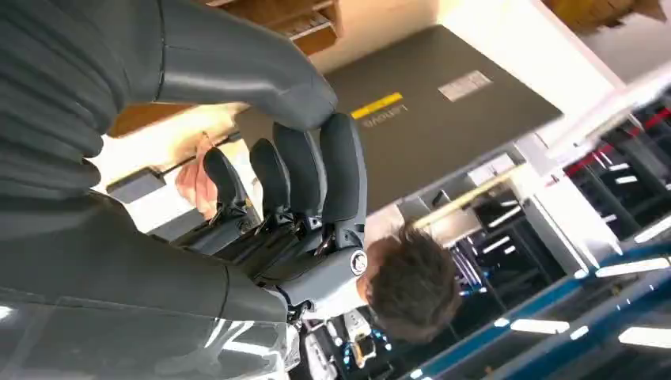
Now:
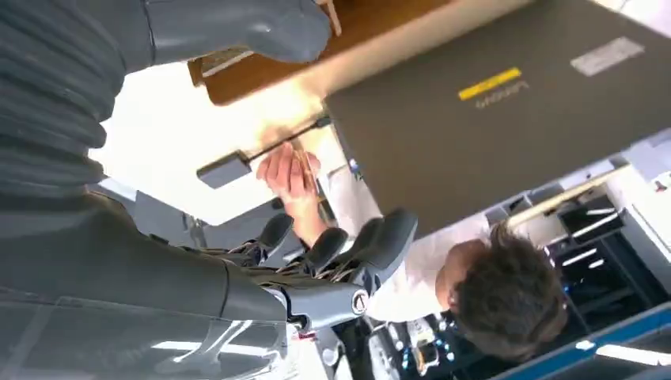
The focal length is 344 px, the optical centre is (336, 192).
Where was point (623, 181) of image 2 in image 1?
[522, 176]
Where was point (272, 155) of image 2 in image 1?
[186, 167]
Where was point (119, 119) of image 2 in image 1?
hidden
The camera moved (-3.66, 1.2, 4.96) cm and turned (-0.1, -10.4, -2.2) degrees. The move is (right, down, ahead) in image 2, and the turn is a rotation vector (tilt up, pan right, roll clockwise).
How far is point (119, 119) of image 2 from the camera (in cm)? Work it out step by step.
Same point in image 1: hidden, so can't triangulate
Depth ≈ 37.3 cm
